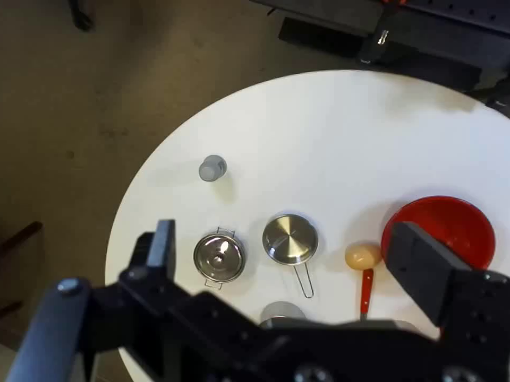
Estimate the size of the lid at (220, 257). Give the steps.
Physical span ≈ 10.0 cm
Opposite edges: (194, 251), (244, 263)
Apparent span = √((244 - 194)² + (263 - 251)²) = 51 px
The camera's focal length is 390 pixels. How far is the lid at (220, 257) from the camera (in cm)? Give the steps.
Distance = focal length · physical span / apparent span = 390 · 10.0 / 51 = 76.5 cm
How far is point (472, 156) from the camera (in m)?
0.636
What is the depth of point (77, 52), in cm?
166.6
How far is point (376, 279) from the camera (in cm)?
71.1
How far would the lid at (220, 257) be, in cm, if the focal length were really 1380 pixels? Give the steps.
Distance = focal length · physical span / apparent span = 1380 · 10.0 / 51 = 270.6 cm
